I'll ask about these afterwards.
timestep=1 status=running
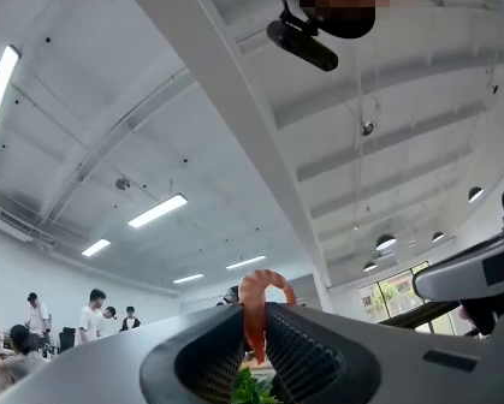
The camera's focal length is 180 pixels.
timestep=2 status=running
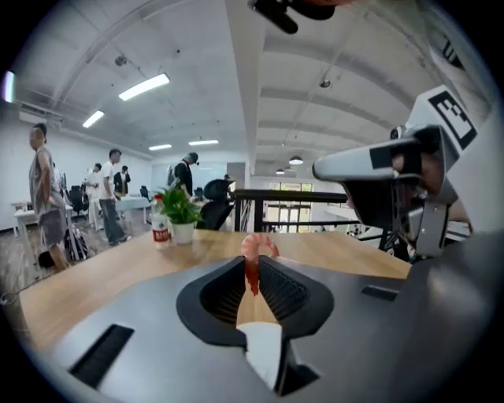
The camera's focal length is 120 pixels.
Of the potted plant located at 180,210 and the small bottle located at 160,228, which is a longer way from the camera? potted plant
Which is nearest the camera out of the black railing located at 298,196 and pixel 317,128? black railing located at 298,196
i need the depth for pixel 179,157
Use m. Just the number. 5.06
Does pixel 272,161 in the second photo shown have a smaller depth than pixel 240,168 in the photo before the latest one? no
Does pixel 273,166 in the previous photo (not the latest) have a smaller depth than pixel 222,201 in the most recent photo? no
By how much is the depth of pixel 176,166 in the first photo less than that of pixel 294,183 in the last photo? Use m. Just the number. 4.44
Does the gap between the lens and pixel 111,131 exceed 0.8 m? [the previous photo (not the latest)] yes
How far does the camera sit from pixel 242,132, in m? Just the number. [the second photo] 4.71
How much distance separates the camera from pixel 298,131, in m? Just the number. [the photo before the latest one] 2.85
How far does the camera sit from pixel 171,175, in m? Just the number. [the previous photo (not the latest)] 3.09
